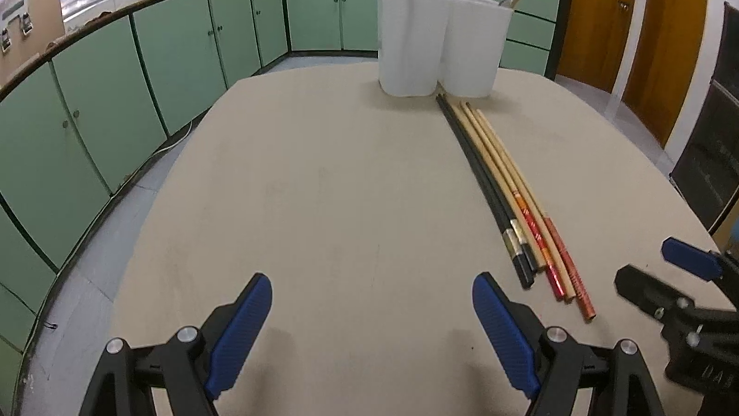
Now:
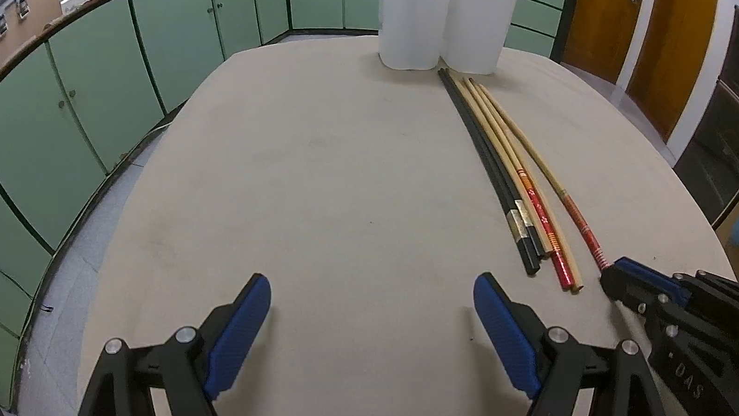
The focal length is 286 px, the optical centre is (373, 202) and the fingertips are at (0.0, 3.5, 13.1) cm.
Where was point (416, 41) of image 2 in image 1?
[414, 69]
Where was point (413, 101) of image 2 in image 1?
[414, 127]
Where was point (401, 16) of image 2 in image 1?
[400, 46]
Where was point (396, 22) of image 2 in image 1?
[395, 51]
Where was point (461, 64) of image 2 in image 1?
[458, 88]
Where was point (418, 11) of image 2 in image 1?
[415, 40]
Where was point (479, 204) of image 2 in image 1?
[475, 225]
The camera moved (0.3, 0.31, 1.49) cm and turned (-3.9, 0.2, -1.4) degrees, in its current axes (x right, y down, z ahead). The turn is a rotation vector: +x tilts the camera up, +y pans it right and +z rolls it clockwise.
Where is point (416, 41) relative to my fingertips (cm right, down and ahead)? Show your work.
In image 1: (414, 69)
Lens distortion: too large to triangulate
Estimated depth ≈ 25.7 cm
Right of the camera ≈ 4.3 cm
Down from the camera ≈ -16.4 cm
Offset = (right, down, depth) - fingertips = (4.3, -16.4, 25.7) - (0.0, 3.5, 13.1) = (4.3, -19.9, 12.6) cm
Is that point where the fingertips would close? no
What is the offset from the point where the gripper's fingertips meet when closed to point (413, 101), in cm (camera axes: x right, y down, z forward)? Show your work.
In image 1: (414, 127)
Lens distortion: small
Without the rotation = (414, 127) rotated by (3.9, -0.2, 1.4) degrees = (416, 107)
Disparity in y = 107 - 101 = 6 px, too small to triangulate
Estimated depth ≈ 23.7 cm
Right of the camera ≈ 3.5 cm
Down from the camera ≈ -8.8 cm
Offset = (right, down, depth) - fingertips = (3.5, -8.8, 23.7) - (0.0, 3.5, 13.1) = (3.5, -12.3, 10.6) cm
Is that point where the fingertips would close? no
